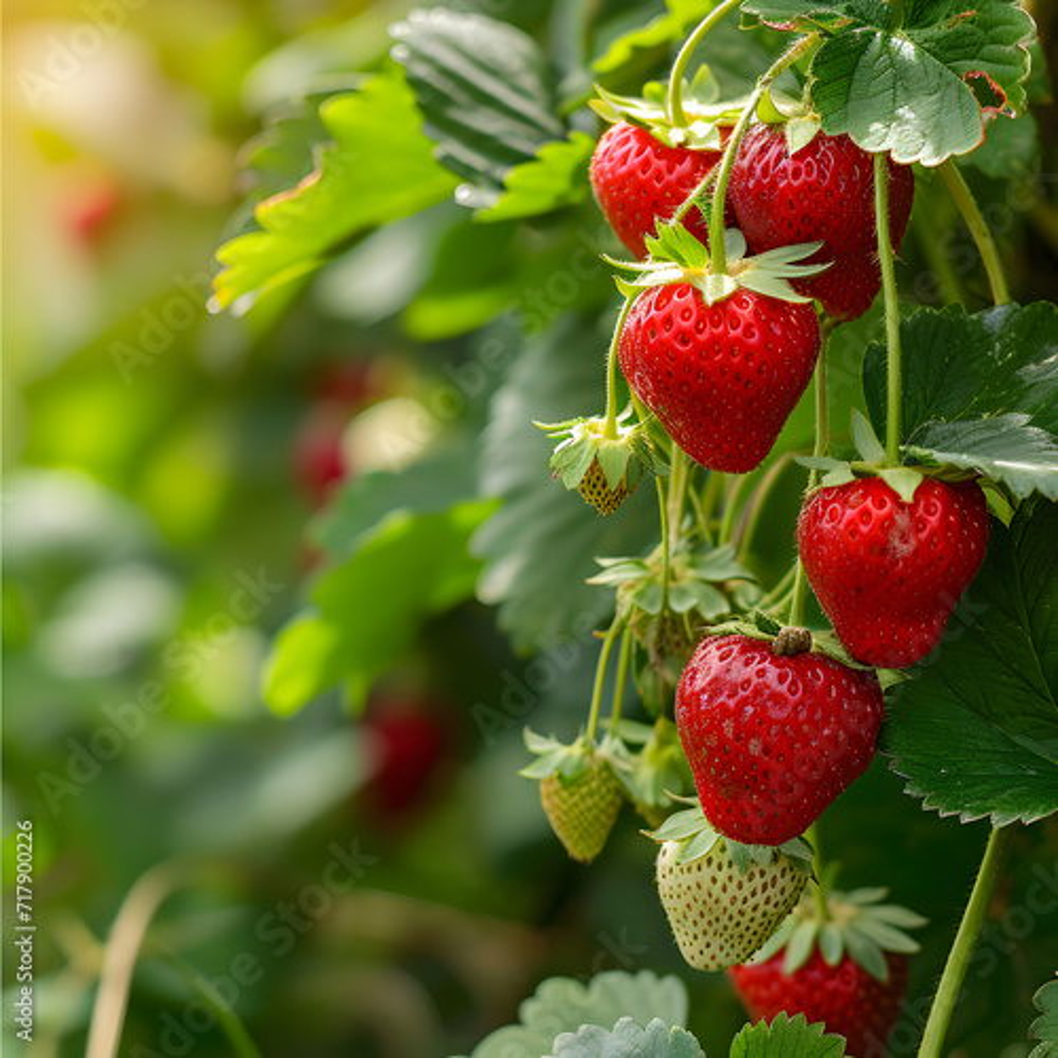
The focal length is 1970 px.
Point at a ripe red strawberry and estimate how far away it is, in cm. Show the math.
Position in the image: (773, 735)
Endpoints: (676, 707), (870, 760)
Span in pixels = √((870 - 676)² + (760 - 707)²) = 201 px
Real span ≈ 3.2 cm
Distance = focal length · real span / span in pixels = 1970 · 3.2 / 201 = 31.4 cm
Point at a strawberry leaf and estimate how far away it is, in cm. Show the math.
Position in the image: (339, 191)
Endpoints: (219, 305), (420, 115)
Span in pixels = √((420 - 219)² + (305 - 115)²) = 277 px
Real span ≈ 6.1 cm
Distance = focal length · real span / span in pixels = 1970 · 6.1 / 277 = 43.4 cm
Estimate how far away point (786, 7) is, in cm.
30.3
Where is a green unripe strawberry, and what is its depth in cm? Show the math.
Position in the image: (724, 891)
Endpoints: (659, 862), (786, 917)
Span in pixels = √((786 - 659)² + (917 - 862)²) = 138 px
Real span ≈ 2.3 cm
Distance = focal length · real span / span in pixels = 1970 · 2.3 / 138 = 32.8 cm
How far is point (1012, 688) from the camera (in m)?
0.326
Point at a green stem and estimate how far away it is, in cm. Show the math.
Position in the image: (889, 309)
Endpoints: (881, 151), (898, 464)
Span in pixels = √((898 - 881)² + (464 - 151)²) = 313 px
Real span ≈ 4.8 cm
Distance = focal length · real span / span in pixels = 1970 · 4.8 / 313 = 30.2 cm
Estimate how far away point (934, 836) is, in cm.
41.7
